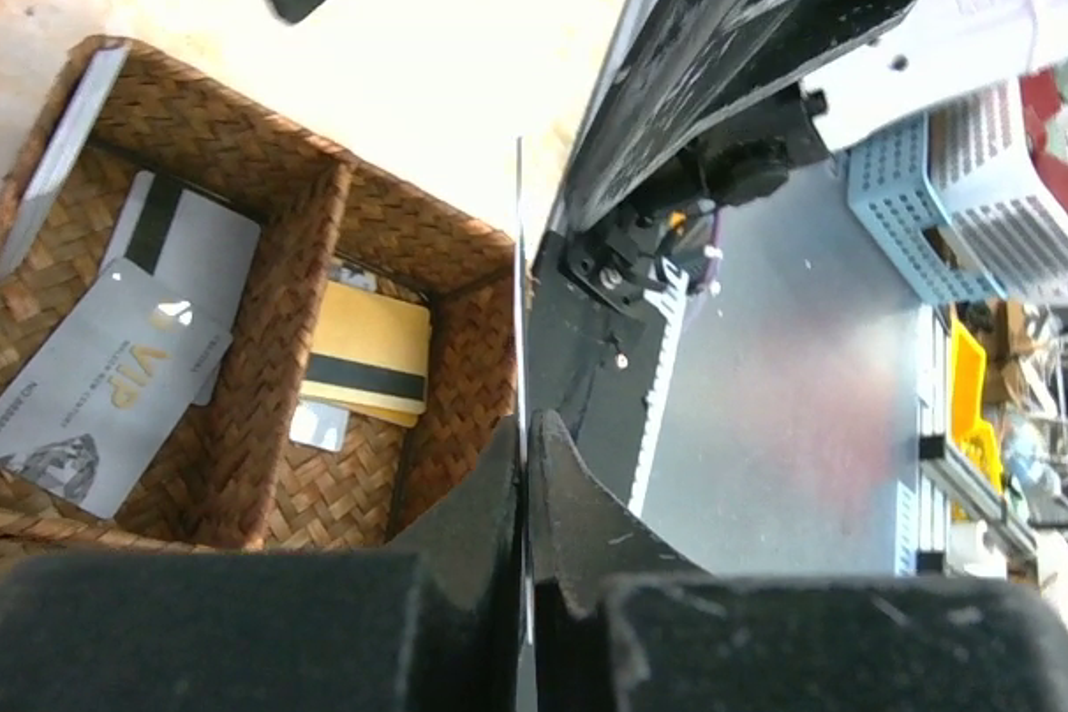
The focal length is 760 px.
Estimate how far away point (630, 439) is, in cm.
47.8
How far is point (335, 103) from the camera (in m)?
0.387
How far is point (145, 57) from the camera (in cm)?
24.7
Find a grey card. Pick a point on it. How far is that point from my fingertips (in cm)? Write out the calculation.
Where the fingertips would meet: pixel (530, 429), depth ≈ 14.9 cm
Grey card: pixel (74, 427), depth ≈ 27.3 cm
Ahead = object depth − fingertip depth = 27.3 − 14.9 = 12.4 cm
Right of the fingertips ≈ -16.5 cm
Down from the fingertips ≈ 1.6 cm
Distance = √(ahead² + right² + down²) = √(12.4² + (-16.5)² + 1.6²) = 20.7 cm
